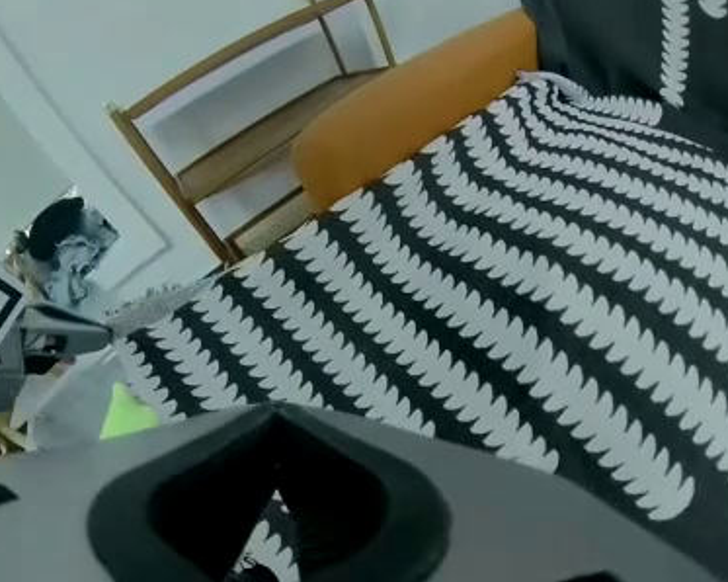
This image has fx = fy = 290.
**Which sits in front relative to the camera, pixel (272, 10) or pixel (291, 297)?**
Pixel (291, 297).

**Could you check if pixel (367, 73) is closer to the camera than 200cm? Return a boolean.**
True

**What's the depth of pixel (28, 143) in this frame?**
48.2cm.

